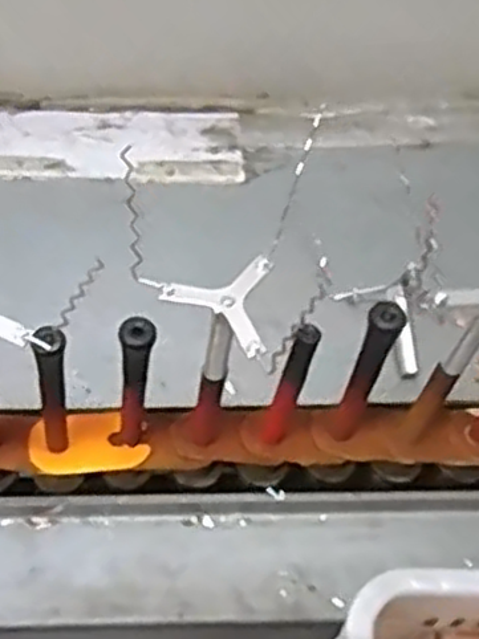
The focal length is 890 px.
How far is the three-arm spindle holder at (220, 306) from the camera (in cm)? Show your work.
Opposite edges: (138, 278), (263, 278)
True span ~ 8.4 cm
Span in pixels = 263 - 138 = 125 px
Distance = focal length * true span / span in pixels = 890 * 8.4 / 125 = 59.8 cm
